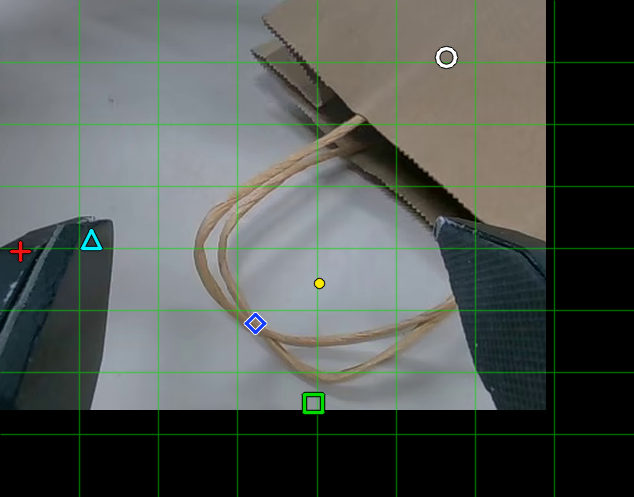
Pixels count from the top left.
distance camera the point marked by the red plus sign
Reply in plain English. That's 6.9 centimetres.
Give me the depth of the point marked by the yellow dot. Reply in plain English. 17.5 centimetres from the camera.
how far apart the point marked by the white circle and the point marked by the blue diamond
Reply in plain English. Approximately 12.2 centimetres.
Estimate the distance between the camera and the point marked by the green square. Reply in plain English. The camera is 14.8 centimetres from the point marked by the green square.
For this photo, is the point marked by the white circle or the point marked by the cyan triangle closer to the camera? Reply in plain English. The point marked by the cyan triangle is closer to the camera.
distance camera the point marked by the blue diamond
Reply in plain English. The camera is 15.6 centimetres from the point marked by the blue diamond.
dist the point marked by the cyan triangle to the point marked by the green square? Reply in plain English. The distance is about 9.6 centimetres.
